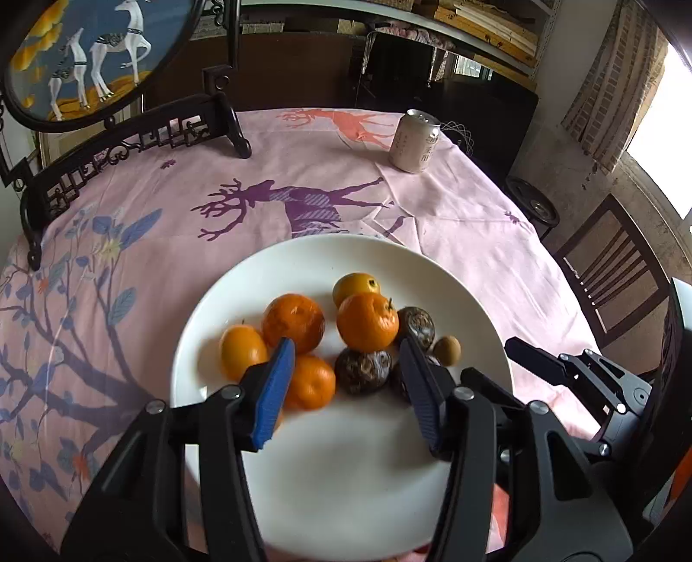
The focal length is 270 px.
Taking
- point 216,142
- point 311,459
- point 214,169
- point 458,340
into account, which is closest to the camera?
point 311,459

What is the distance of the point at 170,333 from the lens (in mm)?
180

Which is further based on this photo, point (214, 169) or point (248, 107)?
point (248, 107)

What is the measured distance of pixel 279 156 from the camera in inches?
13.74

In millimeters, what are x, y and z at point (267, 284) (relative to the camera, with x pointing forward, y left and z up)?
(204, 62, -8)

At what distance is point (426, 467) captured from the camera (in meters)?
0.153

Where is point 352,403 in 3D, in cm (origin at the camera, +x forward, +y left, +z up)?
(17.7, -0.5, -9.4)

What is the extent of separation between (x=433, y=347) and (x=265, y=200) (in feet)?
0.757

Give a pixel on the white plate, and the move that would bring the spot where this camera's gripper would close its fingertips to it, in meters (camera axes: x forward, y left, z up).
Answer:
(208, 329), offset (0.037, 0.097, -0.004)

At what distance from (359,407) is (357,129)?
0.458 meters

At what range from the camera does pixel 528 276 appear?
0.953ft

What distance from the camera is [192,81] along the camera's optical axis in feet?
2.158

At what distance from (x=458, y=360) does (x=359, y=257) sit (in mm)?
127

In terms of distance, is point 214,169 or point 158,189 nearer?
point 158,189

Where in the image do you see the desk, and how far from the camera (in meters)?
(303, 143), 0.382 meters

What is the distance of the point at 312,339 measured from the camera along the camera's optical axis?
0.172 metres

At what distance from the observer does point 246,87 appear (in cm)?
75.2

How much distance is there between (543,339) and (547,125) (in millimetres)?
1431

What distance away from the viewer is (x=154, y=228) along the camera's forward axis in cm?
23.4
